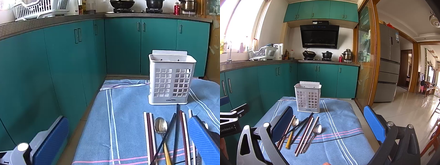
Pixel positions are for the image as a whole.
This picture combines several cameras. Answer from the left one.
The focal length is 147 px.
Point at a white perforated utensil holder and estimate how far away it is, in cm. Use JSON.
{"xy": [171, 82], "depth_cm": 45.1}
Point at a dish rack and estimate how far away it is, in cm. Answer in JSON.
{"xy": [45, 5], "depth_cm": 75.4}
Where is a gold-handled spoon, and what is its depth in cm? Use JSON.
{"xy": [160, 126], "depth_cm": 37.2}
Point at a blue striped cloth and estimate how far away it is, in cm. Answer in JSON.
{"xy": [122, 152], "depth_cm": 31.1}
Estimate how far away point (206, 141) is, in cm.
8.2
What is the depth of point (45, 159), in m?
0.072
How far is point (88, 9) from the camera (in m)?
1.710
